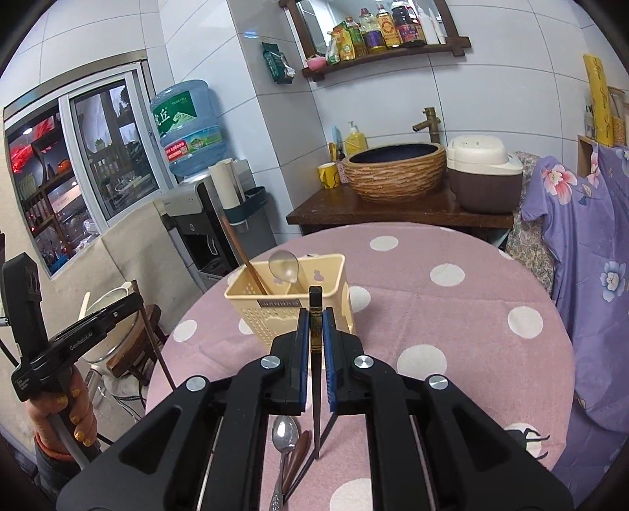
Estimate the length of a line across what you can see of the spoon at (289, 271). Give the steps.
Actual size ~ 3.3 cm
Opposite edges: (273, 275), (299, 269)
Size in pixels = sqrt((299 - 273)**2 + (275 - 269)**2) = 27 px
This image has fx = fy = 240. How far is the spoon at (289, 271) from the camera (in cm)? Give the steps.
Depth = focal length * actual size / size in pixels = 240 * 3.3 / 27 = 29.3 cm
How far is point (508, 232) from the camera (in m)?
0.529
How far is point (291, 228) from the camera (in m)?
1.035
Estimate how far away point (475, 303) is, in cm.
33.1
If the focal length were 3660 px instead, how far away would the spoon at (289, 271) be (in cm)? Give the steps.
Depth = focal length * actual size / size in pixels = 3660 * 3.3 / 27 = 447.3 cm
